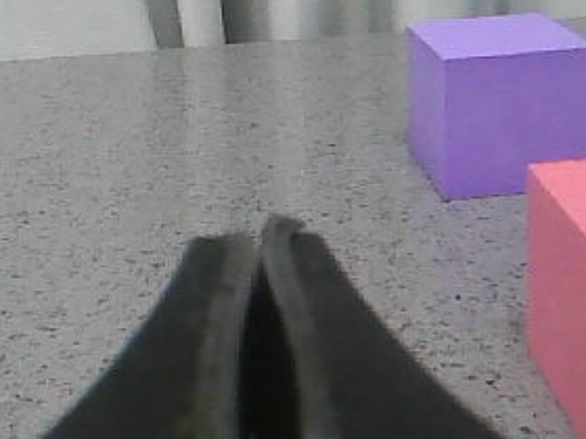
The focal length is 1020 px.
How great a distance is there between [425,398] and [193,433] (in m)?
0.018

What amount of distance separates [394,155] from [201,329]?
383mm

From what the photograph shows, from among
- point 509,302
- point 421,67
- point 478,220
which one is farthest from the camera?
point 421,67

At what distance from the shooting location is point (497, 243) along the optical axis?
1.258 ft

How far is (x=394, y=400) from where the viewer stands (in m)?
0.079

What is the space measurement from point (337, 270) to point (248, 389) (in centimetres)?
1.5

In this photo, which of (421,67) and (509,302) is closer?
(509,302)

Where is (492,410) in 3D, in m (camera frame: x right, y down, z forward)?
(0.054, 0.051, 0.293)

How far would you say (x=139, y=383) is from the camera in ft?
0.265

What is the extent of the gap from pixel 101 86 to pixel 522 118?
272 mm

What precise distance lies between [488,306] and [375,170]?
0.123 m

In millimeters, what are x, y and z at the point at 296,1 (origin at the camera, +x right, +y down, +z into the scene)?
(2, -142, 659)

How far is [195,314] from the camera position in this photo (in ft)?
0.306

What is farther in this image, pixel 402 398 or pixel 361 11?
pixel 361 11

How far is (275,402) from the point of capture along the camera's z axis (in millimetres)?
94

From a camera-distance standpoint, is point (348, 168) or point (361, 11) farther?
point (361, 11)

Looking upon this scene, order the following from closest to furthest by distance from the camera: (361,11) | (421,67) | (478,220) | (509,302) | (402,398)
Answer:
(402,398) < (509,302) < (478,220) < (421,67) < (361,11)

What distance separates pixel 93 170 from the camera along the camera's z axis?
0.471m

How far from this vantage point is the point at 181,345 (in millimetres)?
87

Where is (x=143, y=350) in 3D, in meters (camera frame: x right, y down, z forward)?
(-0.012, 0.011, 0.087)

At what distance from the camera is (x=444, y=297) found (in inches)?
13.77

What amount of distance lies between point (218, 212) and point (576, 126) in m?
0.147

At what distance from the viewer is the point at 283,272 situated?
0.104 m
